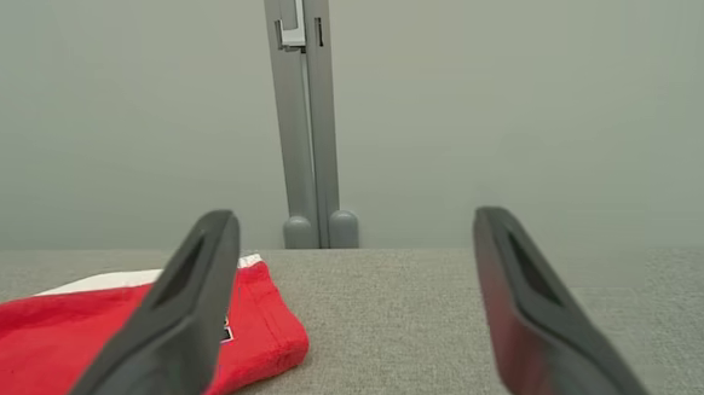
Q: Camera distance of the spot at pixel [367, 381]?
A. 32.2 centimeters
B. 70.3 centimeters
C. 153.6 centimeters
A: A. 32.2 centimeters
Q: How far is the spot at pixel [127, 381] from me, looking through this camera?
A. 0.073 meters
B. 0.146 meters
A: A. 0.073 meters
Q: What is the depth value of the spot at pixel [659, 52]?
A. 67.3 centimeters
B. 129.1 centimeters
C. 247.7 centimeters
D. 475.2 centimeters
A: A. 67.3 centimeters
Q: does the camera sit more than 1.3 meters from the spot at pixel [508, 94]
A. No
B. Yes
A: A. No
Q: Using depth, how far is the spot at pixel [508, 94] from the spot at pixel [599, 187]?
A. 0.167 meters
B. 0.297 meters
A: A. 0.167 meters
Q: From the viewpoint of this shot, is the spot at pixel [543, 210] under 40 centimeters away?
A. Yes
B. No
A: B. No
